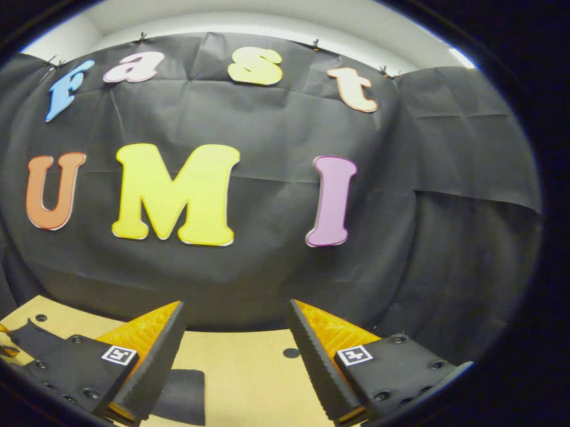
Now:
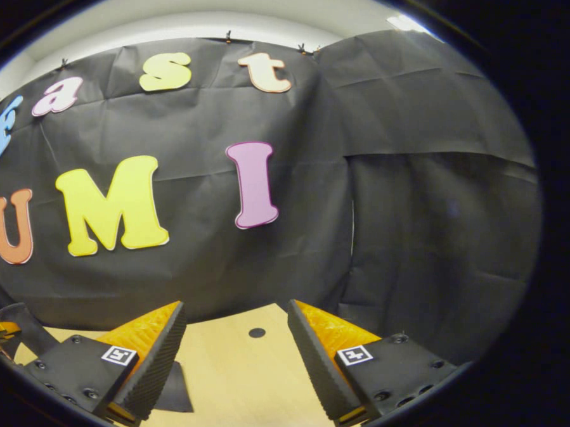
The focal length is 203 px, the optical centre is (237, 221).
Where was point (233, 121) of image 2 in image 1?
[320, 132]
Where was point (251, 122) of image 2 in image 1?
[338, 137]
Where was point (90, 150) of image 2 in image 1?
[166, 127]
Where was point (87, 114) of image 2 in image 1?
[166, 91]
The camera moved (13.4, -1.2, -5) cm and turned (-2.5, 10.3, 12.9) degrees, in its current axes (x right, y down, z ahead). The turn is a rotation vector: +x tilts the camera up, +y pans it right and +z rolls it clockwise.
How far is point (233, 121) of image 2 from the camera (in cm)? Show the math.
Match in image 1: (320, 132)
Lens distortion: too large to triangulate
Depth ≈ 79.5 cm
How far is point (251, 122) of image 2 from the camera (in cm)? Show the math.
Match in image 1: (338, 137)
Lens distortion: too large to triangulate
Depth ≈ 82.1 cm
